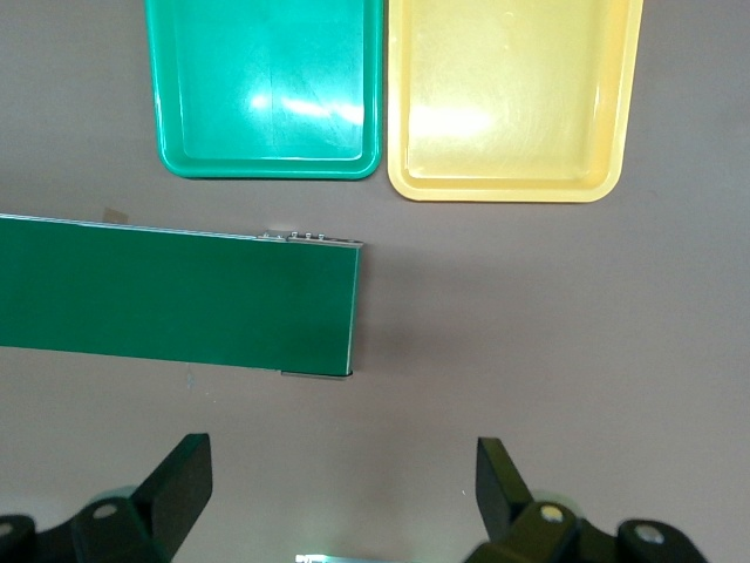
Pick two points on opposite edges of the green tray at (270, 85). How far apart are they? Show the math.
Physical size ≈ 25.1 cm
Edge pixels: (154, 89), (381, 89)
Size in the image = 381 - 154 = 227 px
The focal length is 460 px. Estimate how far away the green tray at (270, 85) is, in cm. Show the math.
Distance from the camera = focal length * physical size / size in the image = 460 * 25.1 / 227 = 50.9 cm
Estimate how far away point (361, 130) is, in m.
0.525
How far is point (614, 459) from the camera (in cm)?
62.4
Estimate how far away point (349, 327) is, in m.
0.514
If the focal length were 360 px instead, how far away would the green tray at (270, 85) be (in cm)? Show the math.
Distance from the camera = focal length * physical size / size in the image = 360 * 25.1 / 227 = 39.8 cm
